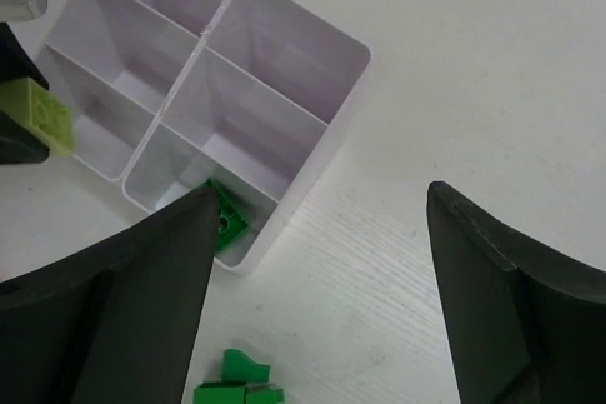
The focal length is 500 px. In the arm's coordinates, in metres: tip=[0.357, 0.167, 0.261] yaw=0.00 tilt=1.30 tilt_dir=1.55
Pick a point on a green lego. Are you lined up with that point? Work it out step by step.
Green lego: at (21, 99)
Spot straight below the gripper: (303, 289)
Error right in the picture: about -0.164 m
Error up in the picture: about 0.087 m
Picture right, in the arm's axes = (cos(yaw), sin(yaw)) = (cos(0.00), sin(0.00)) = (1.000, 0.000)
Picture up, in the arm's axes = (-sin(yaw), cos(yaw)) = (0.000, 1.000)
Move = error right * picture right + error up * picture up = -0.164 * (1.000, 0.000) + 0.087 * (0.000, 1.000) = (-0.164, 0.087) m
Goal = tip + move = (0.357, 0.167) + (-0.164, 0.087) = (0.193, 0.254) m
Distance to move = sqrt((-0.164)^2 + 0.087^2) = 0.186 m
Lined up (within 0.02 m)? 0.186 >= 0.02, so no
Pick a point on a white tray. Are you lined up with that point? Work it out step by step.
White tray: at (194, 74)
Spot straight below the gripper: (303, 289)
Error right in the picture: about -0.074 m
Error up in the picture: about 0.117 m
Picture right, in the arm's axes = (cos(yaw), sin(yaw)) = (cos(0.00), sin(0.00)) = (1.000, 0.000)
Picture up, in the arm's axes = (-sin(yaw), cos(yaw)) = (0.000, 1.000)
Move = error right * picture right + error up * picture up = -0.074 * (1.000, 0.000) + 0.117 * (0.000, 1.000) = (-0.074, 0.117) m
Goal = tip + move = (0.357, 0.167) + (-0.074, 0.117) = (0.283, 0.284) m
Distance to move = sqrt((-0.074)^2 + 0.117^2) = 0.138 m
Lined up (within 0.02 m)? 0.138 >= 0.02, so no
